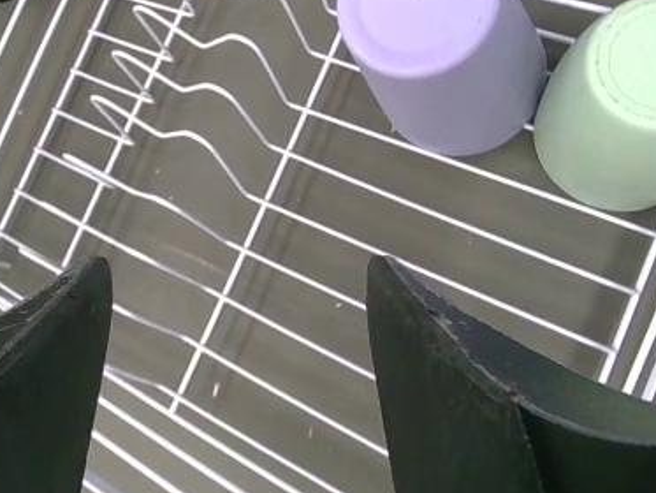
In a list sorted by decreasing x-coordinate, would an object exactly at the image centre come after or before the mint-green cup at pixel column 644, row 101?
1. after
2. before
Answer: 1
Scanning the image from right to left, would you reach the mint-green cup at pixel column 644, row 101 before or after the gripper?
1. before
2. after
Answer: 1
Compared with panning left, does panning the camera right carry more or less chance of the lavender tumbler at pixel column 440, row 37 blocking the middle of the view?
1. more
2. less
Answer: 1
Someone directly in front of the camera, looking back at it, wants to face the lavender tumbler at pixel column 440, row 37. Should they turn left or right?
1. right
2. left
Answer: 2
